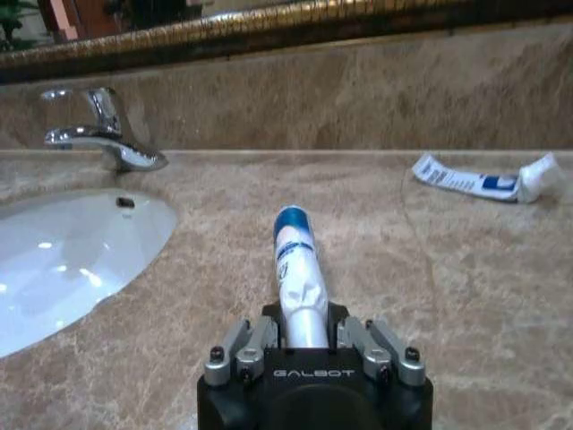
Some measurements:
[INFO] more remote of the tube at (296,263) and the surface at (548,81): The surface at (548,81).
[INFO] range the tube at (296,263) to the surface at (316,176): 9.2 in.
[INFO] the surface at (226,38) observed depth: 19.5 in.
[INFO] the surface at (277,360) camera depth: 5.4 in.
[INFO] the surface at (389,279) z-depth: 10.2 in.
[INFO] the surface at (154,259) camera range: 12.9 in.
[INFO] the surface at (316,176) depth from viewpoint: 17.2 in.
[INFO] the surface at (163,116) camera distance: 23.5 in.
